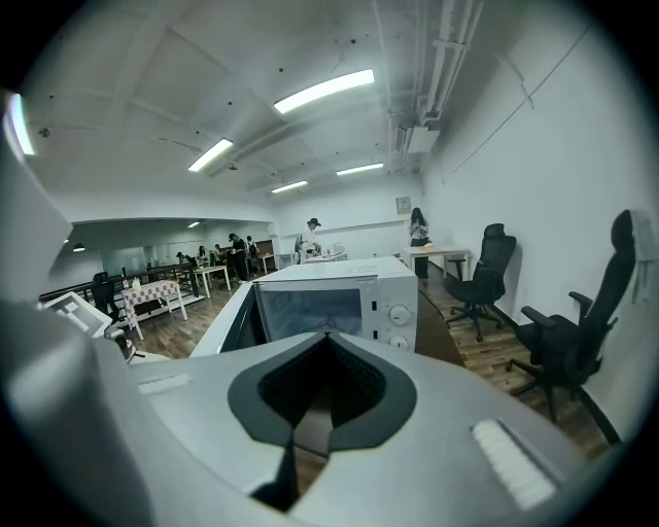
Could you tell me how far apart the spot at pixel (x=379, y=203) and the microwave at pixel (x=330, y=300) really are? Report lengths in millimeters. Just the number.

4772

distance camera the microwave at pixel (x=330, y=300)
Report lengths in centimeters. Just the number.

61.3

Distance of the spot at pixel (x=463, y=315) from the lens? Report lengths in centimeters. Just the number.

139.6

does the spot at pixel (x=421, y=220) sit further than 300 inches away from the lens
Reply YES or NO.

NO

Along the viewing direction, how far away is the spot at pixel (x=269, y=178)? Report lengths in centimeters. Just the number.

456.0

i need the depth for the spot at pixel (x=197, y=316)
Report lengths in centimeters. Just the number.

239.6

